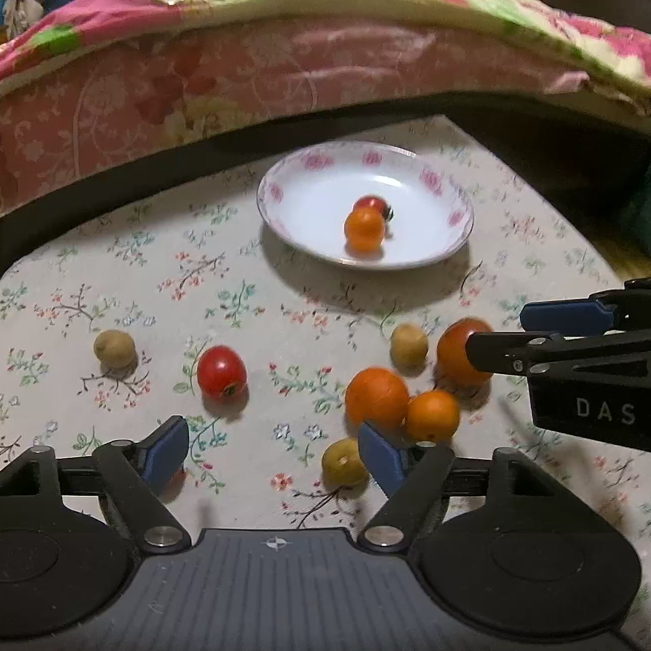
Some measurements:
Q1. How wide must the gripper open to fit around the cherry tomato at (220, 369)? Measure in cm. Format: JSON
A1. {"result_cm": 3}

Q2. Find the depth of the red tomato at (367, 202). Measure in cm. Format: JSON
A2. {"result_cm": 29}

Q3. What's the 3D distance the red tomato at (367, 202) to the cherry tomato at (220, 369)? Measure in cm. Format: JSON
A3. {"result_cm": 18}

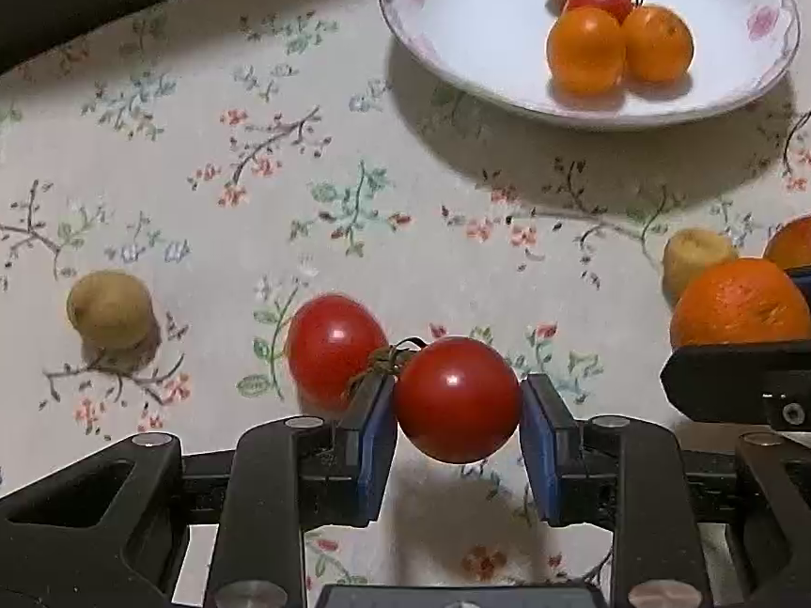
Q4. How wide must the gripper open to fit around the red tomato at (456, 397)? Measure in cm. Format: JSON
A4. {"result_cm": 3}

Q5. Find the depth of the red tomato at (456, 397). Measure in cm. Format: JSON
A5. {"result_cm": 14}

